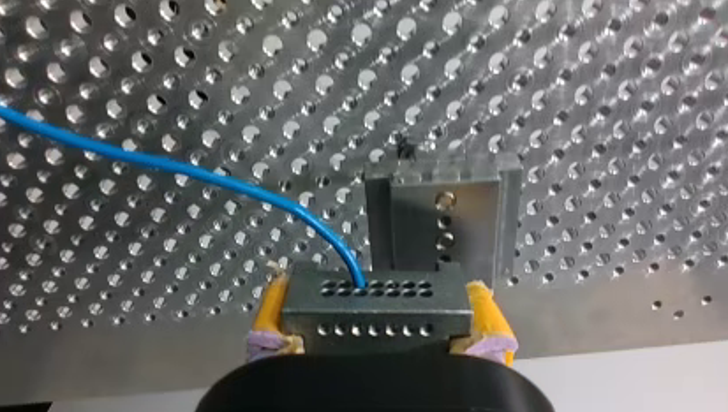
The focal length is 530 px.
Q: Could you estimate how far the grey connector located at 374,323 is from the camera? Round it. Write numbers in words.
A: Eleven centimetres.
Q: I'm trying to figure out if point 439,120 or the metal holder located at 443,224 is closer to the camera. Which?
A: The metal holder located at 443,224.
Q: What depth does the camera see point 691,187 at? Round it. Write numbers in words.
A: Twenty-eight centimetres.
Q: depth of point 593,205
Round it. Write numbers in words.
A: Twenty-eight centimetres.
